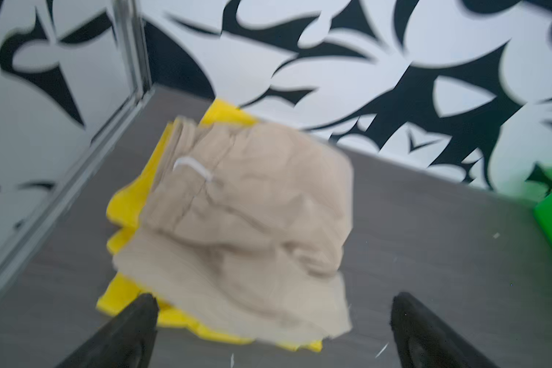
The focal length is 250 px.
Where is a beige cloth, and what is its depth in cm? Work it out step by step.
Position in the image: (233, 247)
Edges: (229, 333), (242, 126)
Apparent size = √((242 - 229)² + (333 - 126)²) = 207 px
True size ≈ 24.3 cm
Depth = focal length · true size / apparent size = 250 · 24.3 / 207 = 29.3 cm
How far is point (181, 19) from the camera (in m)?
0.43
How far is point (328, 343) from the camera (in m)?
0.30
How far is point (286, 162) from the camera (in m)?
0.37
